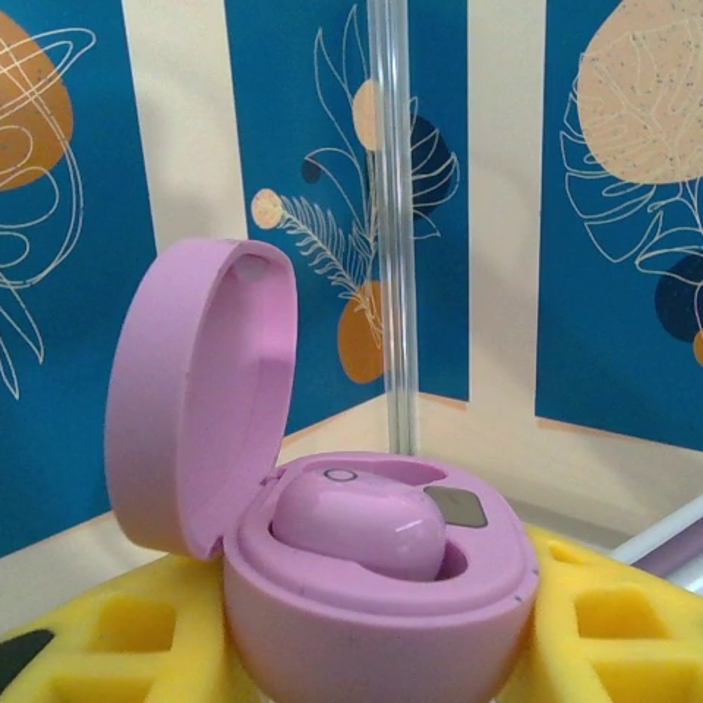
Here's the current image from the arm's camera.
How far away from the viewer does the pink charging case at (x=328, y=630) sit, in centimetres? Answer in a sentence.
Measured from the camera, the pink charging case at (x=328, y=630) is 5.6cm away.
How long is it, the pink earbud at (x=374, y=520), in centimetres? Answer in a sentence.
The estimate for the length of the pink earbud at (x=374, y=520) is 2.0cm.
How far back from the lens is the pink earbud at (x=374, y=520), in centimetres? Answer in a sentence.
The camera sees the pink earbud at (x=374, y=520) at a depth of 6.4cm.
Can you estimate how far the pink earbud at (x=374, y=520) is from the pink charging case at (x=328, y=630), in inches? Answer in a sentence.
The distance separating the pink charging case at (x=328, y=630) and the pink earbud at (x=374, y=520) is roughly 0.5in.
